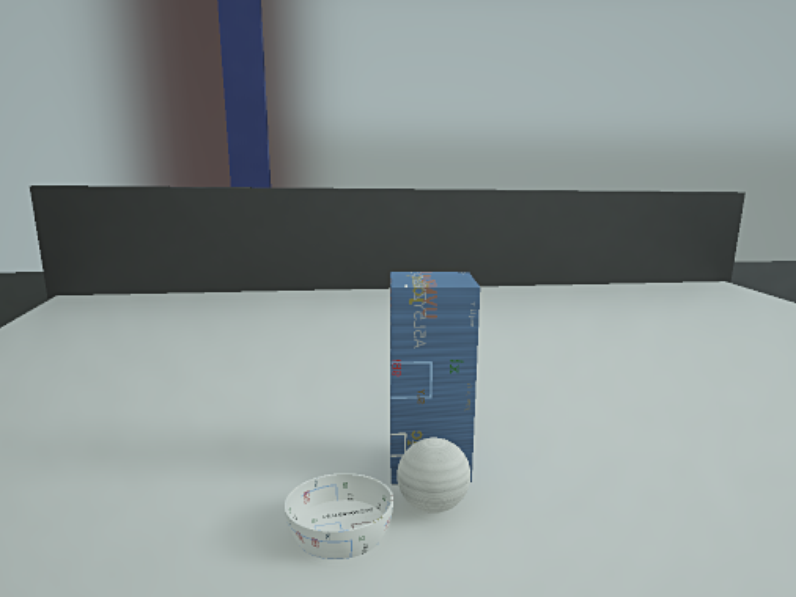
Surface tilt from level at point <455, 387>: 90 deg
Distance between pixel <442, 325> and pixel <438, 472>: 3.3 inches
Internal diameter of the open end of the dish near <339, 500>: 2.2 inches
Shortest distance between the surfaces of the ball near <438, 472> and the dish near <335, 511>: 0.3 inches
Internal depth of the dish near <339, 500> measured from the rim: 0.6 inches
